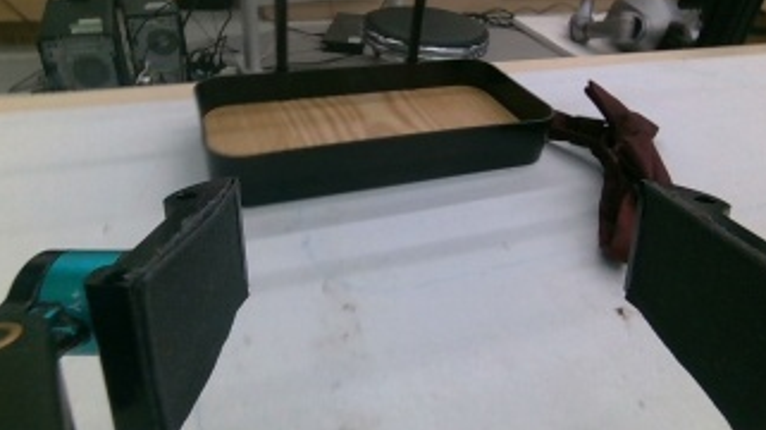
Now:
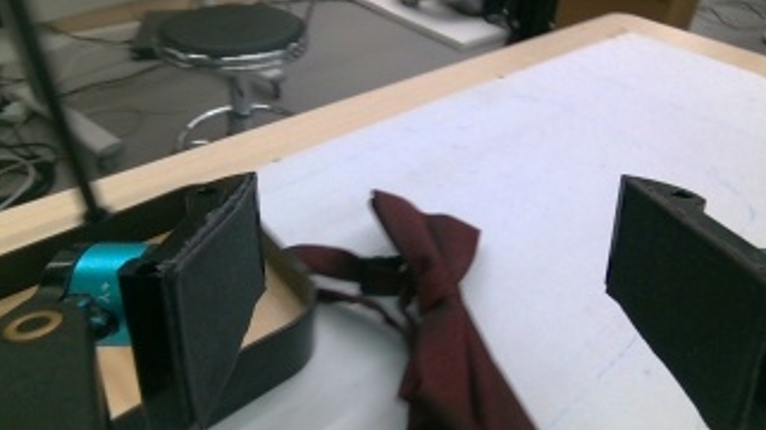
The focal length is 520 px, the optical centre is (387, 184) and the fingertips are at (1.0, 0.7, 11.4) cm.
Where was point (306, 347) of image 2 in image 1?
[534, 154]
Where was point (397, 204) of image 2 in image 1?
[605, 91]
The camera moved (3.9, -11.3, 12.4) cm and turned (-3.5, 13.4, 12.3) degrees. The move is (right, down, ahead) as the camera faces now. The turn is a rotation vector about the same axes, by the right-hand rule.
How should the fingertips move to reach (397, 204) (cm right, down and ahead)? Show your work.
In image 1: (605, 91)
Lens distortion: small
With the camera's turn undone = (605, 91) rotated by (3.5, -13.4, -12.3) degrees = (449, 35)
Shift in y = 35 - 204 = -169 px
Pixels from centre = 35 - 184 = -149 px
Depth = (focal length * move down - pixels from centre * move ahead) / shift = (520 * (-11.3) - (-149) * 12.4) / (-169) = (-5876 - (-1847.6)) / (-169) = -4028.4 / (-169) = 23.8 cm
Right of the camera = (x - centre x) * depth / focal length = (397 - 387) * 23.8 / 520 = 0.5 cm
Down from the camera = (y - centre y) * depth / focal length = (204 - 184) * 23.8 / 520 = 0.9 cm
Offset = (right, down, depth) - fingertips = (0.5, 0.9, 23.8) - (1.0, 0.7, 11.4) = (-0.5, 0.2, 12.4) cm
If I closed now, would that point be between the fingertips? no
